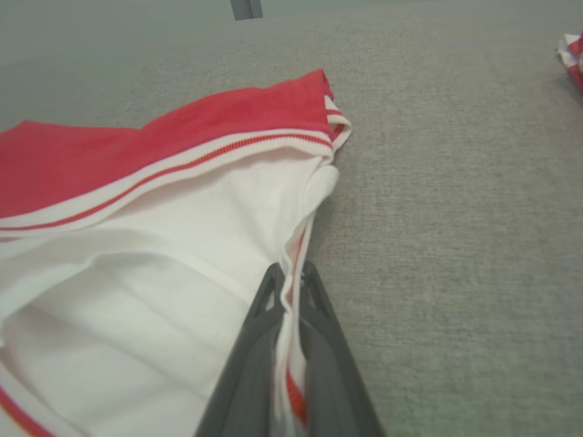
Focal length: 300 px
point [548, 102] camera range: 14.9 centimetres.
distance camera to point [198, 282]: 10.2 centimetres.
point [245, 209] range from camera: 12.0 centimetres.
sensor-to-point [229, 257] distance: 10.8 centimetres.
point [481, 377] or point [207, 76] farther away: Point [207, 76].
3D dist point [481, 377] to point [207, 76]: 21.5 centimetres.
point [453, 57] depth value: 18.6 centimetres.
